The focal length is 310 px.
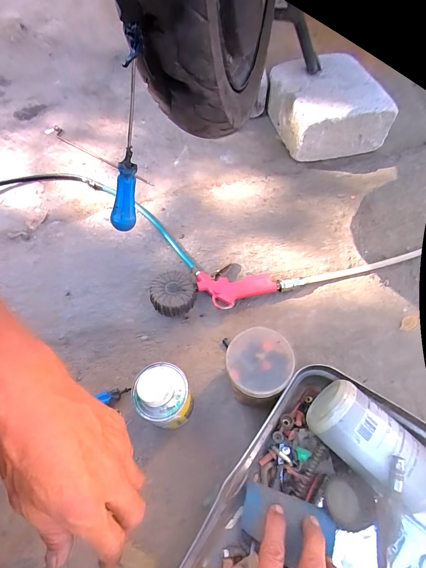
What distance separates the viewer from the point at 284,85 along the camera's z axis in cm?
65.6

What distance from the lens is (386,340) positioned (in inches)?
18.45

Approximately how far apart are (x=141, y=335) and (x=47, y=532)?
0.280m

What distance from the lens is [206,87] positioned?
27.1cm

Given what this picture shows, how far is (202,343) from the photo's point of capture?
0.482 metres

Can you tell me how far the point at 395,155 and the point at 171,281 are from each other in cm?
55.6

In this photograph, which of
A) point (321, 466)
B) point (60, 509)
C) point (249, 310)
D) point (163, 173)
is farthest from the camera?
point (163, 173)

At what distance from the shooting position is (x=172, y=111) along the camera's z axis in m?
0.308

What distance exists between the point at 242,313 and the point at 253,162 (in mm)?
361

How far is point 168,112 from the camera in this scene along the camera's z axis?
322mm

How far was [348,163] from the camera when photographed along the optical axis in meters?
0.666

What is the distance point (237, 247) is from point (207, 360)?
8.26 inches

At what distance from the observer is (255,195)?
61.9cm

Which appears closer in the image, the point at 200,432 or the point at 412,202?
the point at 200,432

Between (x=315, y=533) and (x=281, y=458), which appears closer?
(x=315, y=533)

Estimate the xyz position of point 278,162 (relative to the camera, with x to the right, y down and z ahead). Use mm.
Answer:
(142, -264, 672)

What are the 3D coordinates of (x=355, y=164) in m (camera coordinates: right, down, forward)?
(0.307, -0.258, 0.668)

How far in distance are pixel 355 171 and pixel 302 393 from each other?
508 millimetres

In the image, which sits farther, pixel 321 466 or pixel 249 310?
pixel 249 310

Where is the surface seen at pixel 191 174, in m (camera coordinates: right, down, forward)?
(-0.046, -0.237, 0.671)

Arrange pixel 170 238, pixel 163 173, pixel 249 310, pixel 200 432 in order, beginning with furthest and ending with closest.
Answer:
pixel 163 173 > pixel 170 238 > pixel 249 310 > pixel 200 432

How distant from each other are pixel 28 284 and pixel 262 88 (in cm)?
64.7

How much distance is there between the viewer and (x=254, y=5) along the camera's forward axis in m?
0.375
